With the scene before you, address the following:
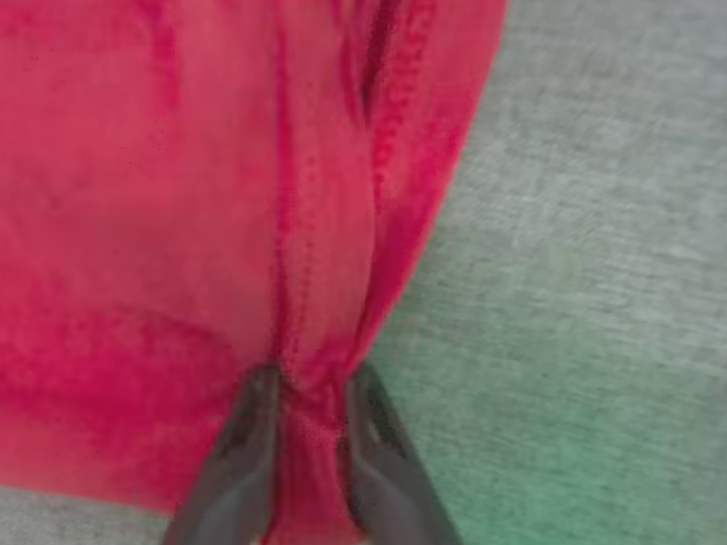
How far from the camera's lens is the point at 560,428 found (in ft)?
0.31

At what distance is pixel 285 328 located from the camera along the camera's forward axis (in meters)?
0.09

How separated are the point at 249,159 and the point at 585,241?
0.06 metres

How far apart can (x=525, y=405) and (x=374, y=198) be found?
0.147 feet

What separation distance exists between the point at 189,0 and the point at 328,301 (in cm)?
5.3

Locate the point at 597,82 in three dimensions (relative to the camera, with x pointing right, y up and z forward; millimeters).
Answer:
(38, 31, 91)

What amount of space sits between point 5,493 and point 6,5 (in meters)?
0.09

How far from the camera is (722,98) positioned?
0.09 metres

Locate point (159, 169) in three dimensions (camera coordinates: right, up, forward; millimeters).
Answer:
(-33, 17, 82)

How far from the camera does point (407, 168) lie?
0.282ft

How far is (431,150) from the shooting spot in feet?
0.28

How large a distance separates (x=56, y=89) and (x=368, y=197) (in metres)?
0.06

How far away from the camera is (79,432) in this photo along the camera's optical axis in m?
0.09

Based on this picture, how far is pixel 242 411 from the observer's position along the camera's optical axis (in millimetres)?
77

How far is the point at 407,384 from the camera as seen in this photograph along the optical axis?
93mm

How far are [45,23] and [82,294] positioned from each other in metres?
0.05

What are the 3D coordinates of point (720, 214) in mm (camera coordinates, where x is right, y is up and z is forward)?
(59, 10, 93)

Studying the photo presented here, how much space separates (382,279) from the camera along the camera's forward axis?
8.8 cm
